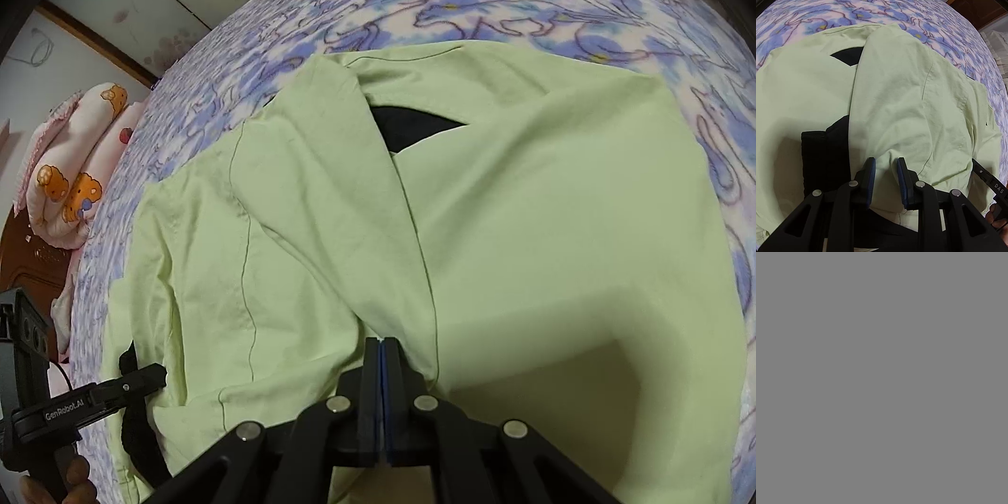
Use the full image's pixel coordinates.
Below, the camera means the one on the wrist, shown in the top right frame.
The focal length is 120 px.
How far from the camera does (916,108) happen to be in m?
0.126

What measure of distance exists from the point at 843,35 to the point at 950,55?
221 mm

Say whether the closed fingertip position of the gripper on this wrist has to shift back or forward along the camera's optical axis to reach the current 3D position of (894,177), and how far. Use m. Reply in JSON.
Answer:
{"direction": "back", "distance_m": 0.022}

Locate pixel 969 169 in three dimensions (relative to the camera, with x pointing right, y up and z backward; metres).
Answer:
(0.152, -0.074, -0.157)

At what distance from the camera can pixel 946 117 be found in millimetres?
145

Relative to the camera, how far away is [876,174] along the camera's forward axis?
103 mm

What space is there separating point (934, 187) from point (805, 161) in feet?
0.480

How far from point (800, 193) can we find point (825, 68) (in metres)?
0.126

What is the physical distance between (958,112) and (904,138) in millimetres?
113

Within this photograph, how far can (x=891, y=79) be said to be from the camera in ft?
0.377

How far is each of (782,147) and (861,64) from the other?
11.3 centimetres

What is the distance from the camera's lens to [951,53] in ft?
0.663

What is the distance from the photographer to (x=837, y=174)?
92mm

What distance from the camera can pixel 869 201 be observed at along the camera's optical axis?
67 millimetres

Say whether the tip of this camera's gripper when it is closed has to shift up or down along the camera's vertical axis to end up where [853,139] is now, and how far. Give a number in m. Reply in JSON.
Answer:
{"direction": "up", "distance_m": 0.030}

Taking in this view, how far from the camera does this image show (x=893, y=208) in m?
0.102

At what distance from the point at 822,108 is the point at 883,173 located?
0.083 meters

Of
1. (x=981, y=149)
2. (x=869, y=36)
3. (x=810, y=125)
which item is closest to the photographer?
(x=810, y=125)

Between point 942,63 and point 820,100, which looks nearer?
point 820,100

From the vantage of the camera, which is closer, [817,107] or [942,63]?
[817,107]

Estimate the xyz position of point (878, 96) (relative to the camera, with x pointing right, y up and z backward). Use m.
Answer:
(-0.004, 0.028, -0.110)

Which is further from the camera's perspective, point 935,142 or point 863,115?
point 935,142

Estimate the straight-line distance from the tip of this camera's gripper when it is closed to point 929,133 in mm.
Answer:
62

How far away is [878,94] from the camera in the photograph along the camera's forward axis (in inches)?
4.33

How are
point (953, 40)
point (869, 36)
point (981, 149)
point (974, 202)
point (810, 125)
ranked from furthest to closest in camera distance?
1. point (953, 40)
2. point (981, 149)
3. point (974, 202)
4. point (869, 36)
5. point (810, 125)

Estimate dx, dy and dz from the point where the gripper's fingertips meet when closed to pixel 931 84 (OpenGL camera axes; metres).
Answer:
(0.063, 0.096, -0.013)

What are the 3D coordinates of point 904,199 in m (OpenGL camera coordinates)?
(0.014, -0.048, -0.066)
